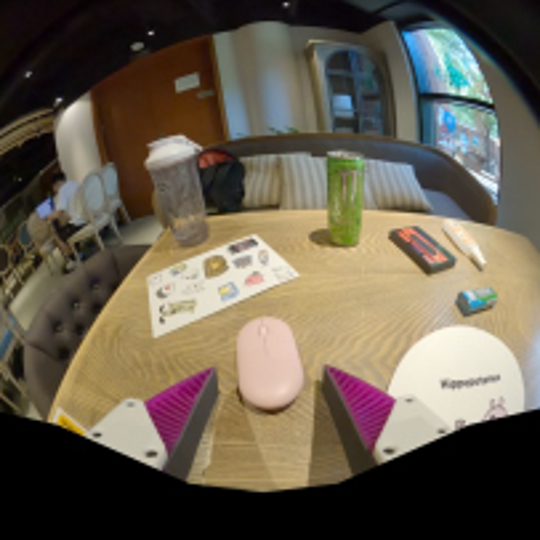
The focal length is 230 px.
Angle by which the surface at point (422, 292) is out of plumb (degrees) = 90
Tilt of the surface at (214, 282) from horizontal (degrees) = 1
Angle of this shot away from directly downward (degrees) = 54
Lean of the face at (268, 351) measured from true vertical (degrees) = 88
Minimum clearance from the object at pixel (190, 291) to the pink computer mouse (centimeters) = 6.7
